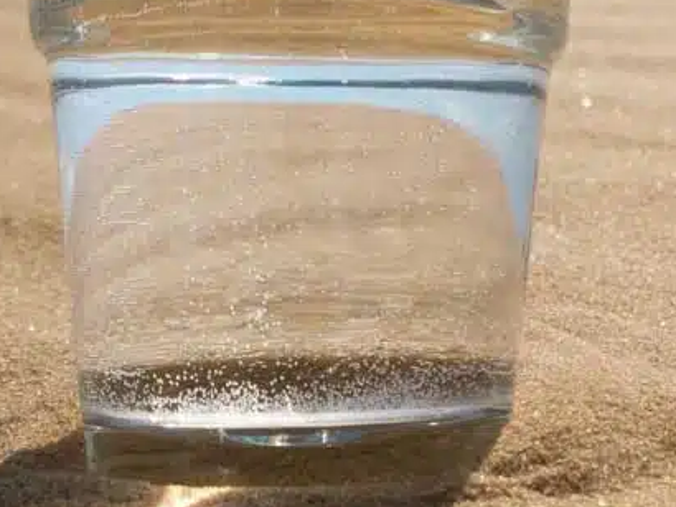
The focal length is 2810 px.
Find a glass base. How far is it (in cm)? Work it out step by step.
Position in the image: (297, 451)
Endpoints: (88, 454), (500, 435)
Size in the image = √((500 - 88)² + (454 - 435)²) = 412 px
Real size ≈ 6.1 cm
Depth = focal length · real size / size in the image = 2810 · 6.1 / 412 = 41.6 cm
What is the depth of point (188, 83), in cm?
41.2
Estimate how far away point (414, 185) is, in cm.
41.8
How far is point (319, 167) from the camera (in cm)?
41.2
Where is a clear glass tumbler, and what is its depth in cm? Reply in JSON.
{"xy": [294, 48], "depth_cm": 41.3}
